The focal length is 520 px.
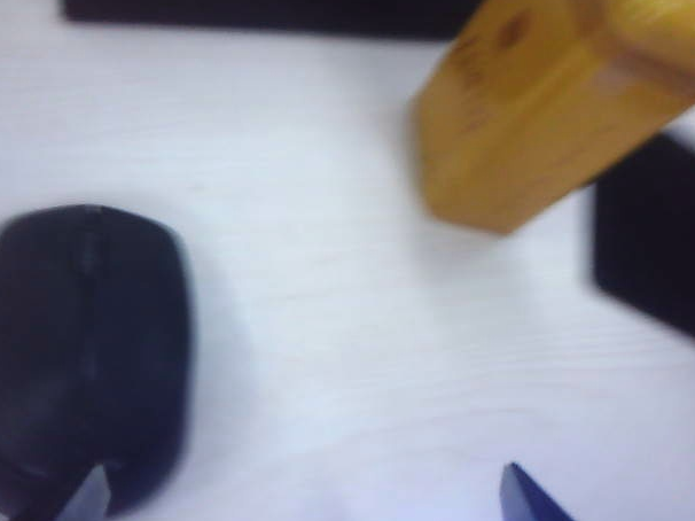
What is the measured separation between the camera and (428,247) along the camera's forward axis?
0.25 m

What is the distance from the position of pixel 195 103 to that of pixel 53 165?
65mm

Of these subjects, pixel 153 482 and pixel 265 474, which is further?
pixel 265 474

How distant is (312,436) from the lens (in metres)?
0.19

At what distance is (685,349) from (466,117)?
0.599ft

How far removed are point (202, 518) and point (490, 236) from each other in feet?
0.60

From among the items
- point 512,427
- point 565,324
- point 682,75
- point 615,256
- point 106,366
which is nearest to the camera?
point 106,366

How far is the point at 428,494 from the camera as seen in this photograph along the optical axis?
199mm

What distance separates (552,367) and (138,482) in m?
0.18

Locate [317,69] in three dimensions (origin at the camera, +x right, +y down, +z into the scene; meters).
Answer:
(-0.016, -0.099, 0.271)

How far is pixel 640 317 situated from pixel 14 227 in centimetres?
29.3

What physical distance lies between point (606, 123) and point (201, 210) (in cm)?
16.0

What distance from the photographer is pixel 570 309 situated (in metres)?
0.27

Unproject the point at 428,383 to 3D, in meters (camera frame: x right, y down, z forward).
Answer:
(0.034, 0.052, 0.219)

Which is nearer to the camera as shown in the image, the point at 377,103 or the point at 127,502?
the point at 127,502

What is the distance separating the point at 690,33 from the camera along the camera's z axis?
0.16 m

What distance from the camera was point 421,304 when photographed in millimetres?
234

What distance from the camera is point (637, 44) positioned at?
0.16 m

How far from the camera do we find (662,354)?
0.28 metres

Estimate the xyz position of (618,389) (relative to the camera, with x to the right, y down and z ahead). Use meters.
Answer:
(0.133, 0.064, 0.256)

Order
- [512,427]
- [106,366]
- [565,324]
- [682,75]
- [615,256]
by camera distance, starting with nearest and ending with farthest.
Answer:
1. [106,366]
2. [682,75]
3. [512,427]
4. [565,324]
5. [615,256]

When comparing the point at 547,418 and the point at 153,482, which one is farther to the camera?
the point at 547,418

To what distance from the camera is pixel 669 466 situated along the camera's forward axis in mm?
247
